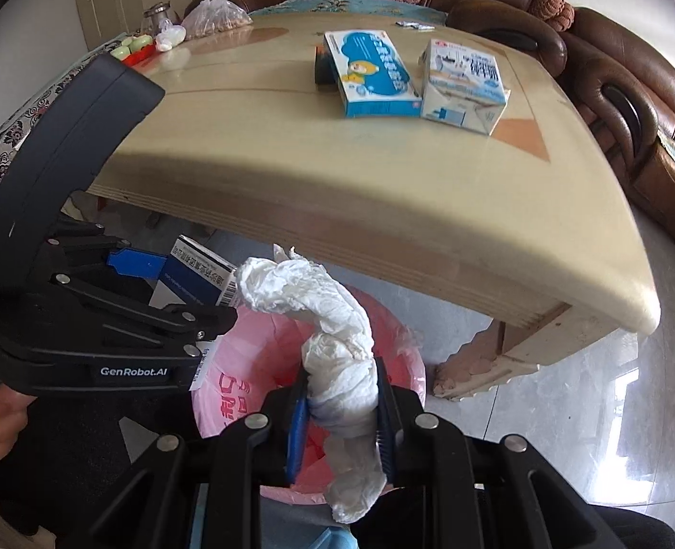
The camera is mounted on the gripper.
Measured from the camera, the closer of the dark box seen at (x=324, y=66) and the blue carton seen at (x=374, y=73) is the blue carton.
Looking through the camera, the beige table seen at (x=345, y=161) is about 0.181 m away.
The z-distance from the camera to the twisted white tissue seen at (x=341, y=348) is 0.101 m.
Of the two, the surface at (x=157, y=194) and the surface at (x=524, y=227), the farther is the surface at (x=157, y=194).
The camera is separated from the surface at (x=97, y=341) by 0.070 m.
